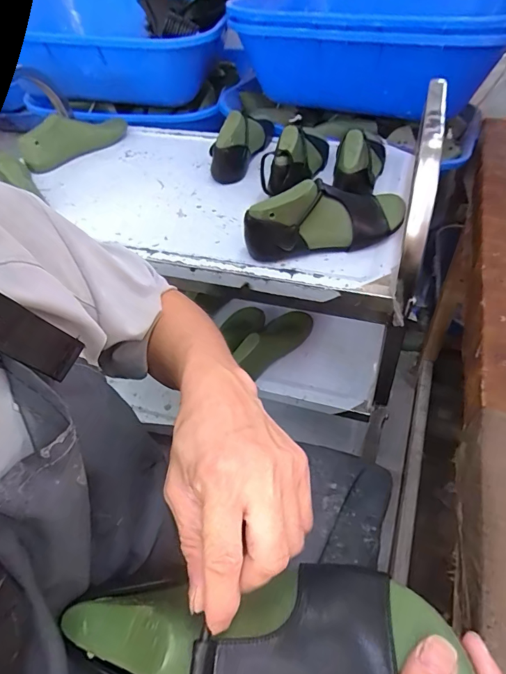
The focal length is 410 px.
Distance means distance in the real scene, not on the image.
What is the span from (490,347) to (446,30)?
552 mm

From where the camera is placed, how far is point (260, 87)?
100.6 centimetres

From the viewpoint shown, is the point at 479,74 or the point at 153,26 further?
the point at 153,26

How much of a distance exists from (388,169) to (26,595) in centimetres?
83.6

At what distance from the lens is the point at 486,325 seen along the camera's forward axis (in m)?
0.50

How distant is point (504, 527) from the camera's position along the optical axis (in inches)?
13.95

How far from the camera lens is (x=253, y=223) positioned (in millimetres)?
545

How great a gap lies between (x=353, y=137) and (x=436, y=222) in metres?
0.40

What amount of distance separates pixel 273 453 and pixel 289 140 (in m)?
0.58

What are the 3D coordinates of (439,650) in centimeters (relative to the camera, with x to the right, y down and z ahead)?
(9.4, 15.7, 20.9)

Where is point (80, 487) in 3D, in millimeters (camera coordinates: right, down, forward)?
(-95, 83, 234)

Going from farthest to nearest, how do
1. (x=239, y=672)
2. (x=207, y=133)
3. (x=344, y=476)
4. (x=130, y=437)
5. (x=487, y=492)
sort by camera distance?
1. (x=207, y=133)
2. (x=344, y=476)
3. (x=487, y=492)
4. (x=130, y=437)
5. (x=239, y=672)

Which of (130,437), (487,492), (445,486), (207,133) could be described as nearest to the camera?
(130,437)

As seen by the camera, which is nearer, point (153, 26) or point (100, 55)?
point (100, 55)

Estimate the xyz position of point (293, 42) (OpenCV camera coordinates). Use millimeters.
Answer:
(84, -611, 812)

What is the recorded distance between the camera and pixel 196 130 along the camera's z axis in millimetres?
922

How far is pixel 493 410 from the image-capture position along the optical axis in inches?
16.74

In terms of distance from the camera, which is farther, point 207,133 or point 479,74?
point 207,133

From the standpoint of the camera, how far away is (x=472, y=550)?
36.3 centimetres

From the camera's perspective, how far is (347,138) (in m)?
0.62

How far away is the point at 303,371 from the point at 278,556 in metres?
0.62

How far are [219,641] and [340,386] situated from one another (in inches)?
24.05

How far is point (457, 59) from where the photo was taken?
67.7 cm
